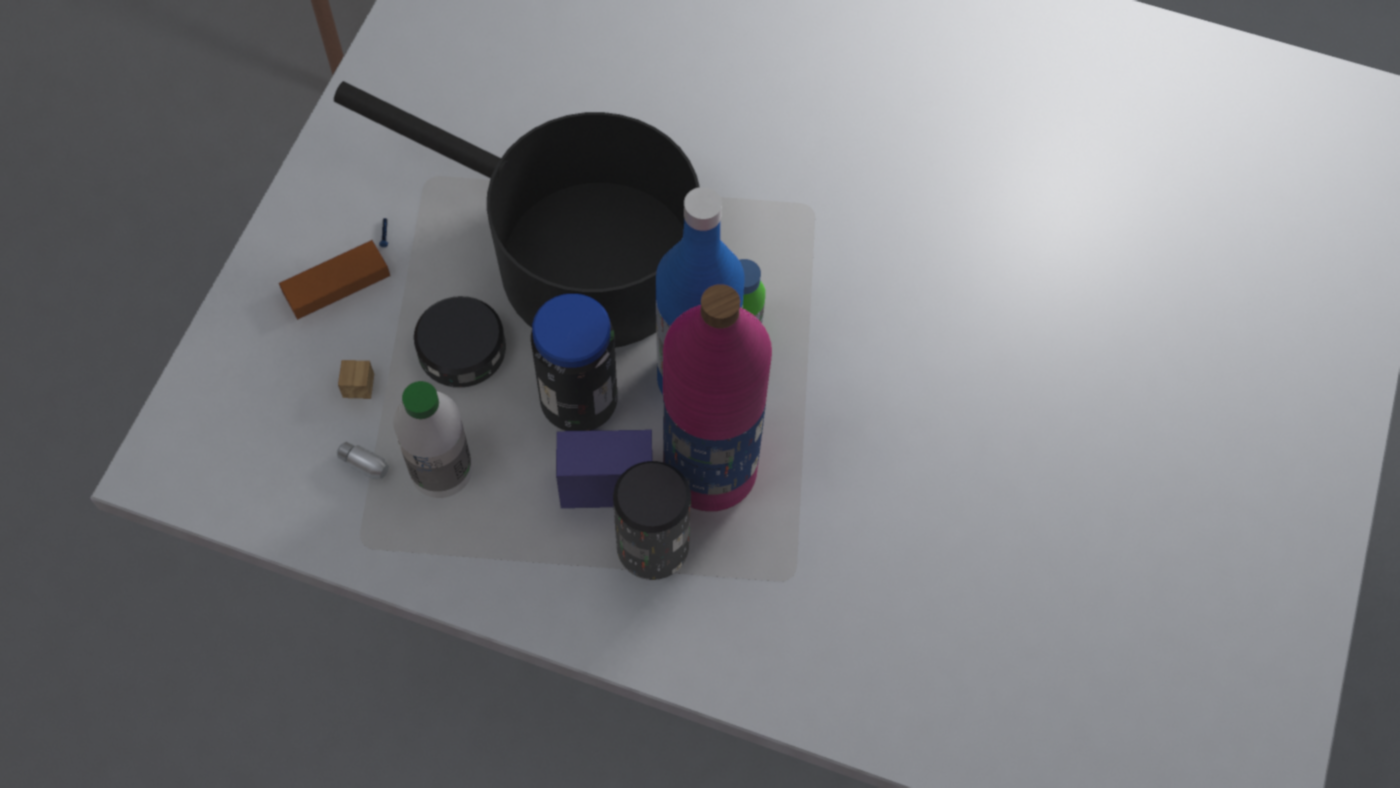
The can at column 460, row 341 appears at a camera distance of 1.5m.
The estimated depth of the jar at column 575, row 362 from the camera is 1.4m.
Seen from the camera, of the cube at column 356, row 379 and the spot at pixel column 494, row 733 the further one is the spot at pixel column 494, row 733.
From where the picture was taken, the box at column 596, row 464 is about 1.4m away.
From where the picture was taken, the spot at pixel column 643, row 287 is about 1.5m away.
